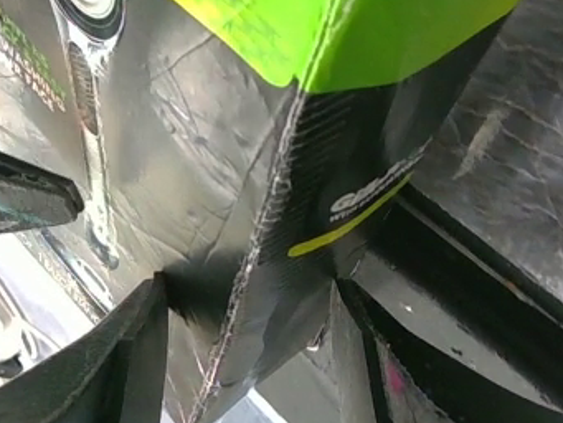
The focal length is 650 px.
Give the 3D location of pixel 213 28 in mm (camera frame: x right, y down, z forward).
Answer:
(-9, -24, 85)

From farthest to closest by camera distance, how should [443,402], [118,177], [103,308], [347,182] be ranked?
[103,308]
[118,177]
[347,182]
[443,402]

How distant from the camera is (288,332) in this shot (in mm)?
148

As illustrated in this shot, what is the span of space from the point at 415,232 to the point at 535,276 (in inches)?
1.20

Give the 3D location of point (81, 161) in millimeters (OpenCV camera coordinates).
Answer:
(-45, -11, 142)

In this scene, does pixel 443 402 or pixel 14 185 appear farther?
pixel 14 185

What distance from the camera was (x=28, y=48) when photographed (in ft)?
0.43

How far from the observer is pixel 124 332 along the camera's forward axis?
0.350 ft

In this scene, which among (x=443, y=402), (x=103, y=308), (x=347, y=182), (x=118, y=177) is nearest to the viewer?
(x=443, y=402)

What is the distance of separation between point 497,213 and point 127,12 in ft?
0.27

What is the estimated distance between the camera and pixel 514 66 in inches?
4.51

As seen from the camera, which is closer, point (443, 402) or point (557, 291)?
point (443, 402)

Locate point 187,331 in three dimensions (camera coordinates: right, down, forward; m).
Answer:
(-0.021, 0.027, 0.145)

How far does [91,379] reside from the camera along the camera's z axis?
0.09 meters

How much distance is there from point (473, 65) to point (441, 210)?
0.05 meters

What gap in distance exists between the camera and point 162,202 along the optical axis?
0.403 ft

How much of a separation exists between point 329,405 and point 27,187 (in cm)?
13.3

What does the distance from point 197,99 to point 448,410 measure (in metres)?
0.06

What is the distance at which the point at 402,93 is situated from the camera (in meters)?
0.09

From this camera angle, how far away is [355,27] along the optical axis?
0.07 metres

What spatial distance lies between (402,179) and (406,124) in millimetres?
23

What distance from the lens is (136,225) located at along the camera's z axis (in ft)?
0.46

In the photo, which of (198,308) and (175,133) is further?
(198,308)
